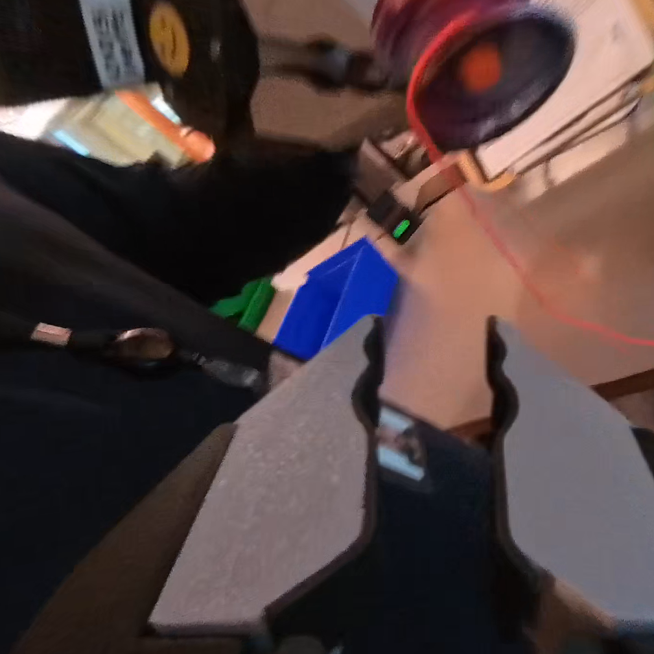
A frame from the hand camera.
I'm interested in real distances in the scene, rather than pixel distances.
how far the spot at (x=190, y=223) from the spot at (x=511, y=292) 45.2 centimetres
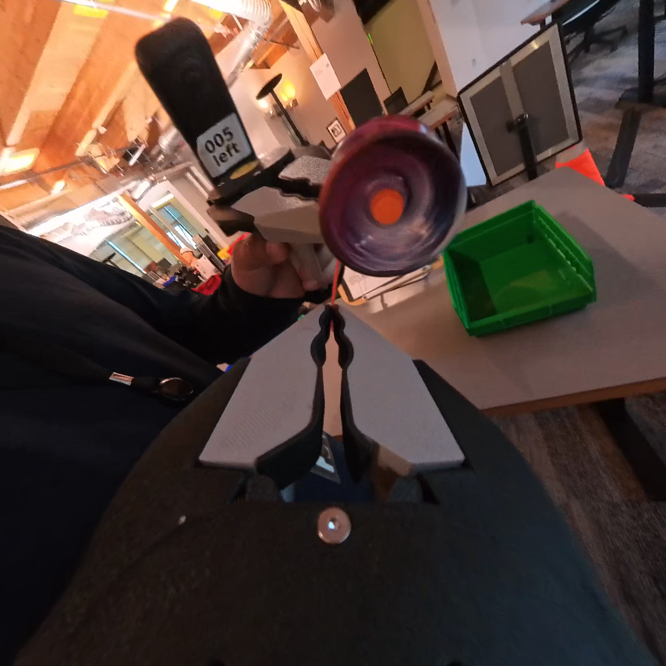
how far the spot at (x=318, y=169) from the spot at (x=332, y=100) 565.3 centimetres
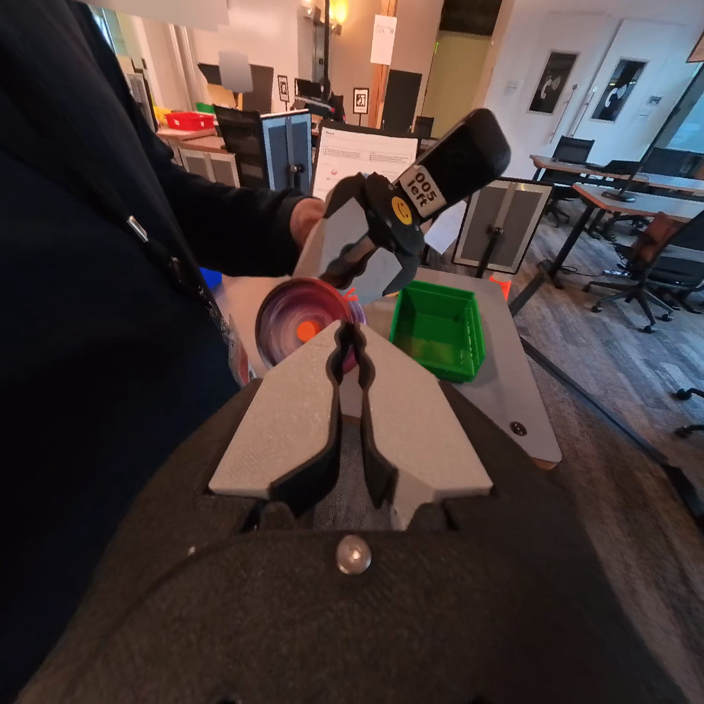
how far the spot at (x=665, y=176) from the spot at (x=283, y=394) 616.7 centimetres
